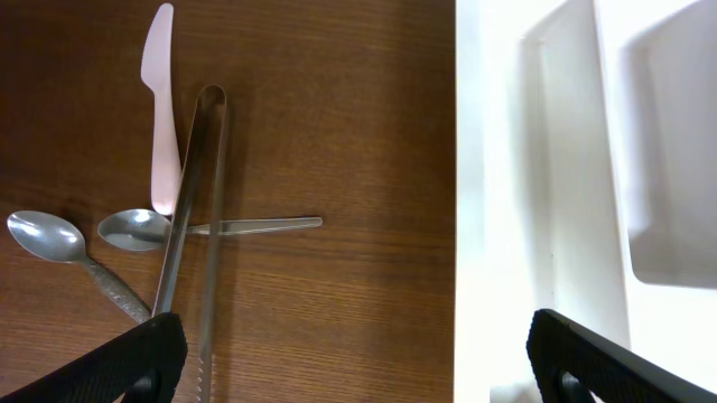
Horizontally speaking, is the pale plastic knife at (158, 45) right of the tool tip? no
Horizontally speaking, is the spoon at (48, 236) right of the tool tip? no
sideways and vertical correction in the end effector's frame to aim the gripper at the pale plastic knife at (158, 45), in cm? left by 15.6 centimetres; up by 5.9 centimetres
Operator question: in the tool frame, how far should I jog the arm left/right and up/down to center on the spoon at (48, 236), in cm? left by 19.4 centimetres; down by 4.6 centimetres
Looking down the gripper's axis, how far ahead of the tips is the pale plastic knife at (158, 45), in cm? 23.4 centimetres
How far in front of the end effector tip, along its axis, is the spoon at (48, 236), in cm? 12.1 centimetres
